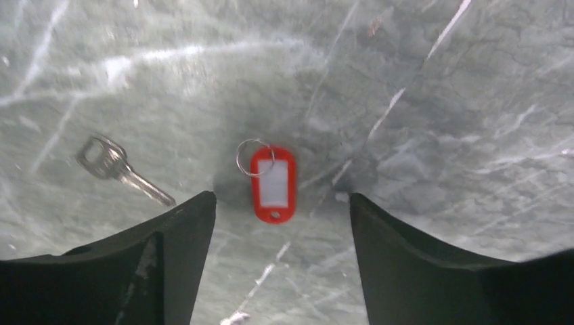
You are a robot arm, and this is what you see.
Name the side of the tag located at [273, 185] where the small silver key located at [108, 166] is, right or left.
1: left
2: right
1

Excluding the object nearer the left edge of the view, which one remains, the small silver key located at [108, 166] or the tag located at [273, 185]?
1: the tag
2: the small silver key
1

